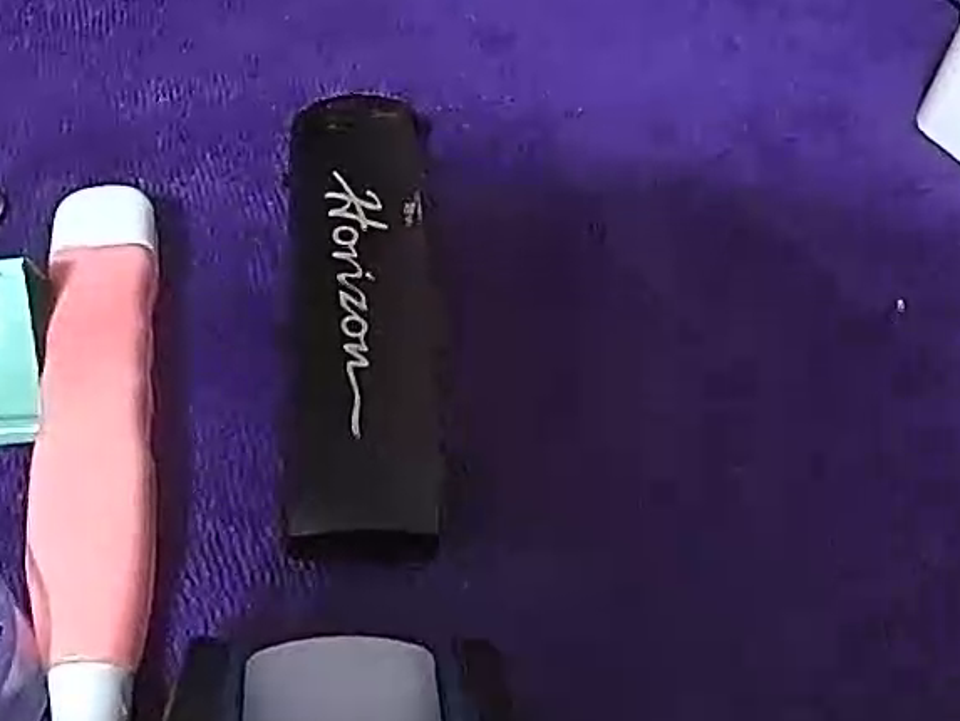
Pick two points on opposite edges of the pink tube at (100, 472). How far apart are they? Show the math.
Real size ~ 1.6 cm
Endpoints: (31, 472), (153, 473)
Size in the image = sqrt((153 - 31)**2 + (473 - 472)**2) = 122 px
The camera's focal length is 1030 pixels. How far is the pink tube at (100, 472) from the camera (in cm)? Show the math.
Distance = focal length * real size / size in the image = 1030 * 1.6 / 122 = 13.5 cm
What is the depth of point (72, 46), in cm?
17.9
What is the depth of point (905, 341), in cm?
15.5
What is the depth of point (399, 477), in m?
0.132
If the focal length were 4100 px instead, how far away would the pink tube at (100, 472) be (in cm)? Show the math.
Distance = focal length * real size / size in the image = 4100 * 1.6 / 122 = 53.8 cm
